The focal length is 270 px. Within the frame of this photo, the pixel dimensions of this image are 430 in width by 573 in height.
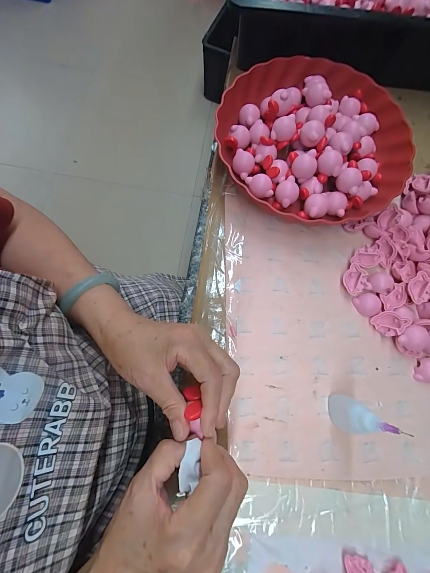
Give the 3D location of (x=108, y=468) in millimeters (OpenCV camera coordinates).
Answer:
(-103, 176, 262)

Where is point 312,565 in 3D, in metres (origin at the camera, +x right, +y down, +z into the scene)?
(0.092, 0.266, 0.257)

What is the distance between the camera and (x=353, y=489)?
0.277 meters

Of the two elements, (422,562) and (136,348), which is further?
(422,562)

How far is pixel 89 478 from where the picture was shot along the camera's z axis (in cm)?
20.6

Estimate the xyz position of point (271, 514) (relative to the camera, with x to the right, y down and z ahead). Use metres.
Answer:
(0.056, 0.224, 0.265)

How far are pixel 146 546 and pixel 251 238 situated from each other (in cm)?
30.1

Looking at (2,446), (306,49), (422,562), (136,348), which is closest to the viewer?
(2,446)

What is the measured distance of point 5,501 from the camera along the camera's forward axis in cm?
16.8

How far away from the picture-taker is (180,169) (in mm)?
1881

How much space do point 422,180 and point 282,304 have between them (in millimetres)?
263

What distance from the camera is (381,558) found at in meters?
0.262

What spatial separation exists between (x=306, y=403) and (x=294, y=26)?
47.1 centimetres

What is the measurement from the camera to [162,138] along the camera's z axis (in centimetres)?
170.8

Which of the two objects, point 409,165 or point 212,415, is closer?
point 212,415

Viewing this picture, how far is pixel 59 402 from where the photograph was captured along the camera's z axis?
19.6cm

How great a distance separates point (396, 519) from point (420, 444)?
0.078 metres

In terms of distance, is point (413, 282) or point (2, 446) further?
point (413, 282)

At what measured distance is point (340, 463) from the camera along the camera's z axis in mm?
285

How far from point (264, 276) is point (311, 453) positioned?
199 mm

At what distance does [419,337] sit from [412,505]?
17.1 cm

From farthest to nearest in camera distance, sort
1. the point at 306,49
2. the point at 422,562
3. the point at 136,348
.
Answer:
1. the point at 306,49
2. the point at 422,562
3. the point at 136,348

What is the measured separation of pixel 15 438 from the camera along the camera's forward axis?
0.582 feet
